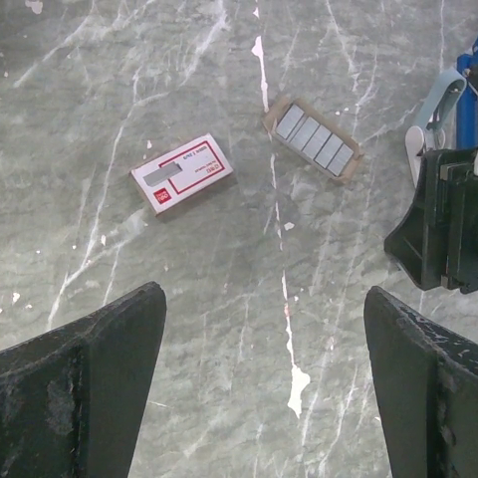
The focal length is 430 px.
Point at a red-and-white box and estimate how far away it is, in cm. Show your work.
Position in the image: (183, 171)
Edges: (143, 193), (220, 150)
Size in the image = √((220 − 143)² + (193 − 150)²) = 88 px
True size ≈ 6.8 cm
Depth = focal length × true size ÷ size in the image = 430 × 6.8 ÷ 88 = 33.2 cm
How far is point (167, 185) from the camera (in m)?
0.32
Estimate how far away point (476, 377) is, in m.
0.07
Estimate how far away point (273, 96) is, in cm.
38.1
